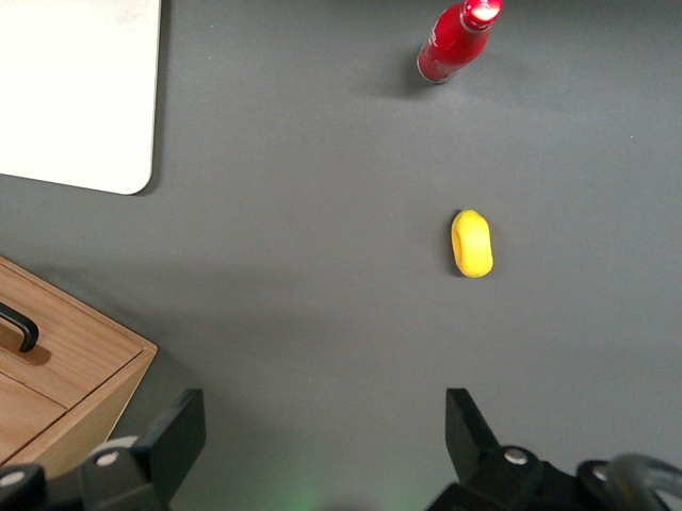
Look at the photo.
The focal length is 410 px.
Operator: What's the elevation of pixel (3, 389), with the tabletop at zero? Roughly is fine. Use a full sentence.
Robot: Measured up from the tabletop, pixel (3, 389) is at 18 centimetres.
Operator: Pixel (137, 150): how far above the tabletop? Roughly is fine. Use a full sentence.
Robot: Pixel (137, 150) is 0 centimetres above the tabletop.
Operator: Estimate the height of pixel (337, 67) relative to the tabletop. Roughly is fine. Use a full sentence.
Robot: Measured up from the tabletop, pixel (337, 67) is at 0 centimetres.
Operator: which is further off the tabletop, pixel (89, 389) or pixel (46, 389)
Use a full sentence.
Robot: Of pixel (89, 389) and pixel (46, 389), pixel (46, 389) is higher.
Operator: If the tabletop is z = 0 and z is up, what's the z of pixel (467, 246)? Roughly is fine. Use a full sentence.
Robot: Relative to the tabletop, the height of pixel (467, 246) is 4 centimetres.
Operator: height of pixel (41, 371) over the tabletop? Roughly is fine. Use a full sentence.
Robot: Relative to the tabletop, the height of pixel (41, 371) is 14 centimetres.
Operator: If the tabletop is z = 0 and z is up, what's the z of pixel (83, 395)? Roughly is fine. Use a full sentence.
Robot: Relative to the tabletop, the height of pixel (83, 395) is 14 centimetres.
